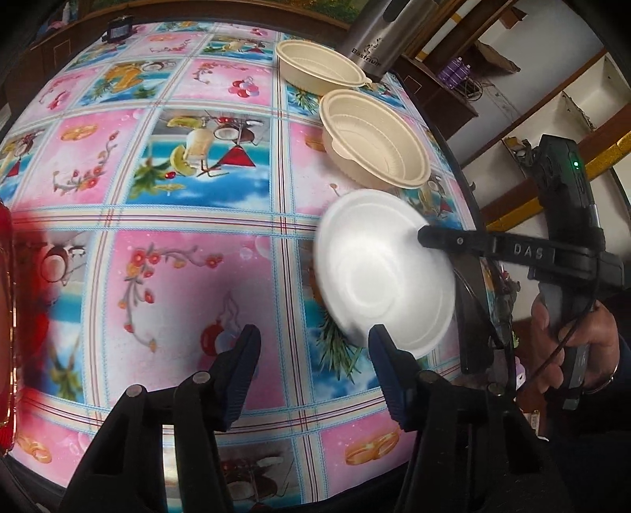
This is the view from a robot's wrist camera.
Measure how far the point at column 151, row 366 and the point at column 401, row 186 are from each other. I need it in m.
0.252
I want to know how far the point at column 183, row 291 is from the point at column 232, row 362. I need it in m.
0.086
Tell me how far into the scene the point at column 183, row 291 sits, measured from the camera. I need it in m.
0.146
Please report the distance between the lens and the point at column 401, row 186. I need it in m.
0.214
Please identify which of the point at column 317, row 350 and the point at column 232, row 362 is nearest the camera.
point at column 232, row 362
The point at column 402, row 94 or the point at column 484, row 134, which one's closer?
point at column 402, row 94
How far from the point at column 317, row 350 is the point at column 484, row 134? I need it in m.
1.718
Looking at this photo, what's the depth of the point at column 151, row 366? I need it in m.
0.119
